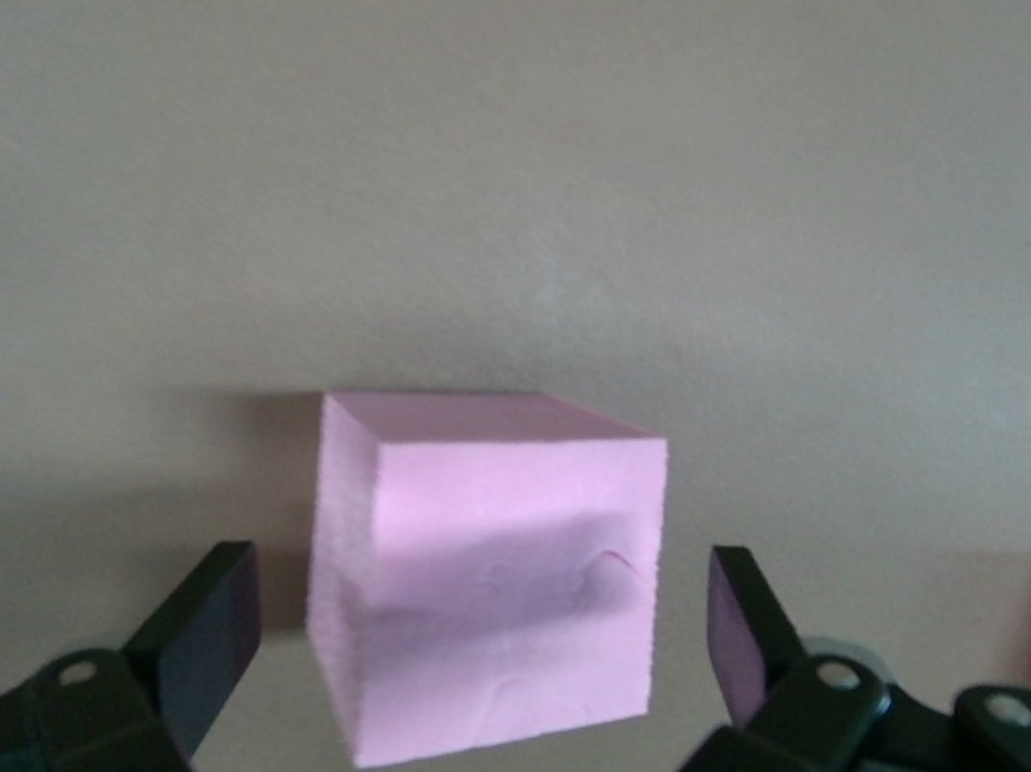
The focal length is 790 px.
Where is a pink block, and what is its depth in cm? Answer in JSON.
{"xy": [488, 524], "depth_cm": 14.9}
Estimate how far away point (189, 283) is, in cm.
17.8
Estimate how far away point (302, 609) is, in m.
0.19
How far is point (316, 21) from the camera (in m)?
0.19
